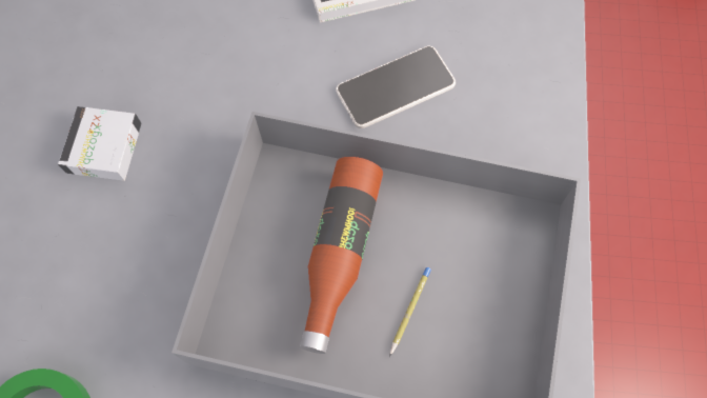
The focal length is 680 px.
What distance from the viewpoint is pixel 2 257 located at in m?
0.850

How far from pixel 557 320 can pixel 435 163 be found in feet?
0.778

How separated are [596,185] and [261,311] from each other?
44.60 inches

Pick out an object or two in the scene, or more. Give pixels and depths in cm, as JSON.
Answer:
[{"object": "bottle", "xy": [339, 244], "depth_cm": 78.0}, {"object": "phone", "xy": [395, 86], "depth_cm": 92.5}, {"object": "pen", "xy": [410, 310], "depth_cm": 80.2}]

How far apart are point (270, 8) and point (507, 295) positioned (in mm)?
522

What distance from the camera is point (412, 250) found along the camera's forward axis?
0.839 m

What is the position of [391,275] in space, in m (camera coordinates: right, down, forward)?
(0.047, 0.093, 0.826)

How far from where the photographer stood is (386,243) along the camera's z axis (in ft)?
2.764

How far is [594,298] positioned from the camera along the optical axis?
1.567m

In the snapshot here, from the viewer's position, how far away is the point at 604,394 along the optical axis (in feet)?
4.859

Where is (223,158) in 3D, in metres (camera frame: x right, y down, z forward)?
(-0.169, -0.052, 0.897)

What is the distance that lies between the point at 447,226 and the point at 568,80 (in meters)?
0.277

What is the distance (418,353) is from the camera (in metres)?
0.788

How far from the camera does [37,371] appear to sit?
0.770m

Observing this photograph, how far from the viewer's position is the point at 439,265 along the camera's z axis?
83.0 centimetres
